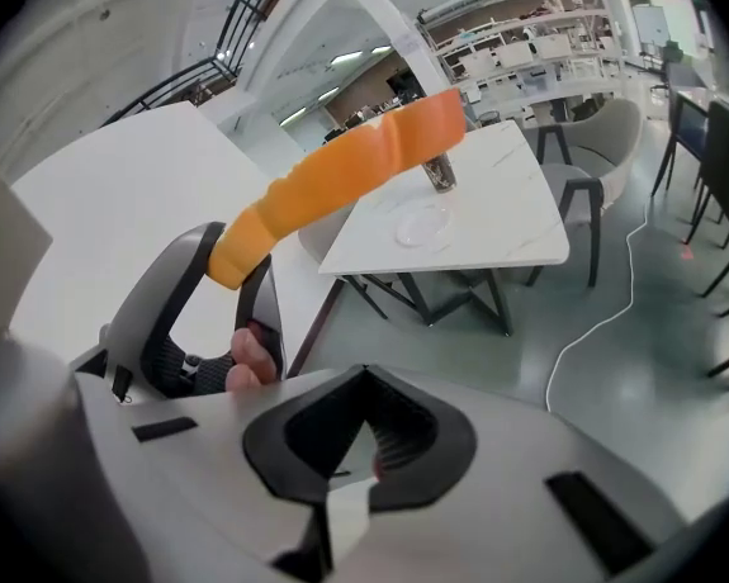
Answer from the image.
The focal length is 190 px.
From the camera's viewpoint, the farther of the spot at 279,153 and the bread at 345,164 is the spot at 279,153.
The spot at 368,178 appears at a camera distance of 5.7 cm.
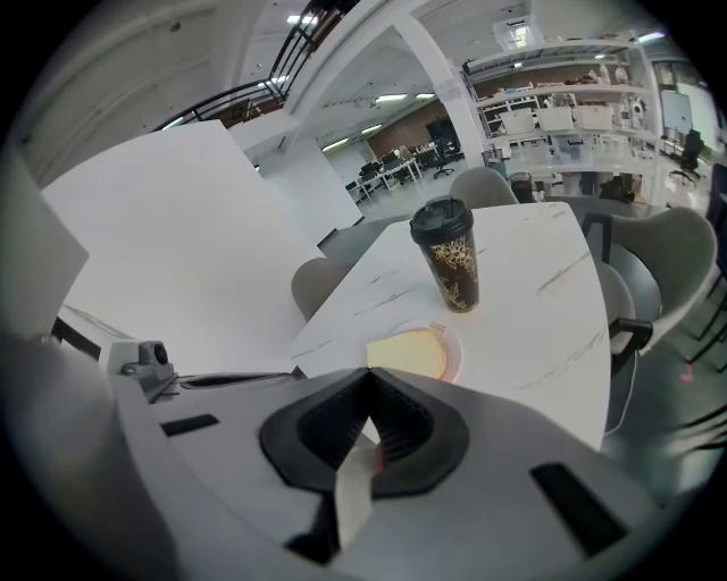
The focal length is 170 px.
The cup at 448,255 appears at a camera distance of 21.7 cm.
